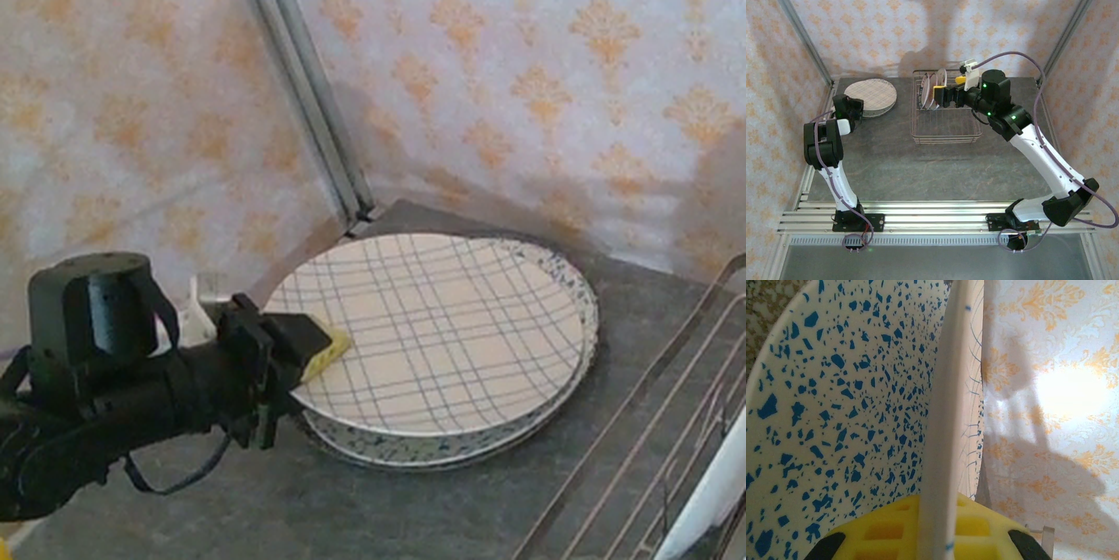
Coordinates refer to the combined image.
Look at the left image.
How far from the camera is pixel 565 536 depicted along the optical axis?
21.21 inches

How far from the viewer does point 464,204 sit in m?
0.832

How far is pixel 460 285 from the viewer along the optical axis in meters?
0.703

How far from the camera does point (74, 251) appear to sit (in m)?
0.752

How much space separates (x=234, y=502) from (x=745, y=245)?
1.467ft

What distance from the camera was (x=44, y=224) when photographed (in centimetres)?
72.7

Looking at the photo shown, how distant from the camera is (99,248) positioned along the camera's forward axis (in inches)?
30.27

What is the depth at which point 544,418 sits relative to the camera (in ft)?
1.924

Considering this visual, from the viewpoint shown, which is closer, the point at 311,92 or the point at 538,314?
the point at 538,314

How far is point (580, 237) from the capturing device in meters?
0.741

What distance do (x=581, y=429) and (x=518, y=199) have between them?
25.3 centimetres

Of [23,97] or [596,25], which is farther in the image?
[23,97]

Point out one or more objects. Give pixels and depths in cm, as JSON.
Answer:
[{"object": "plaid plate", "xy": [435, 327], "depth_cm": 65.9}]

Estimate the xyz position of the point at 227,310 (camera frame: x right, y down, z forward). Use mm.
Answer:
(-103, 21, 590)

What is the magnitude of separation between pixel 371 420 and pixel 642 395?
20.3 centimetres

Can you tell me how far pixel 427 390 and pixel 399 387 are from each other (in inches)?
0.79

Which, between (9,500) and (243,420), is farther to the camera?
(243,420)

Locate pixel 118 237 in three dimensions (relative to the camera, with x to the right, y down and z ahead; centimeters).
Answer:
(-23.8, -4.0, 77.9)
